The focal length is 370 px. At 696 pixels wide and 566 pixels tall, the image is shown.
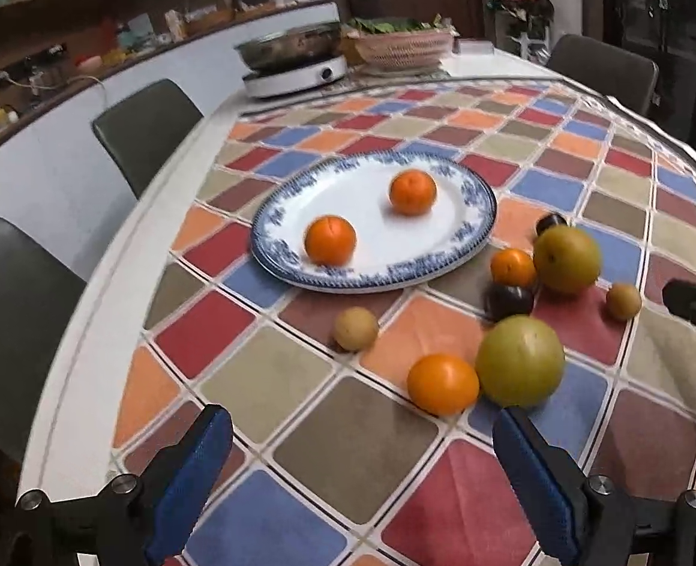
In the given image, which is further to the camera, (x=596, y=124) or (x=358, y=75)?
(x=358, y=75)

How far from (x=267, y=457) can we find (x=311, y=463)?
0.026 m

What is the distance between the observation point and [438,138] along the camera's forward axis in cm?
43.8

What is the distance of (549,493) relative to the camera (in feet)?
0.215

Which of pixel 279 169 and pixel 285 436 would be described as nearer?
pixel 285 436

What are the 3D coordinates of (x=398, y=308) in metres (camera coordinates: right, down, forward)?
(0.034, 0.017, 0.246)

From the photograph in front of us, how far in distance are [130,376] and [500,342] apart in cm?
25.8

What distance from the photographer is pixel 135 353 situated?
0.261 m

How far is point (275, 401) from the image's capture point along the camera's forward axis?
21.0 centimetres

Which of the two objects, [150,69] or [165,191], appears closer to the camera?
[165,191]

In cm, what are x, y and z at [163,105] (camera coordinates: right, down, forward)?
(-49.3, -48.1, 81.7)

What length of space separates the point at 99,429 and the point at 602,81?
3.377ft

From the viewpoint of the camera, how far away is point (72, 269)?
2.705ft

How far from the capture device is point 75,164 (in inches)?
33.52

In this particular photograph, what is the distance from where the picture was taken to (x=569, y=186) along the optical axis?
32.3 cm

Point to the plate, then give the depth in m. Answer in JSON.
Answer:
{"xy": [462, 184], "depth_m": 0.326}

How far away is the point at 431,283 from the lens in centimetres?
25.7

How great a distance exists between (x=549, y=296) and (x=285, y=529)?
219 millimetres
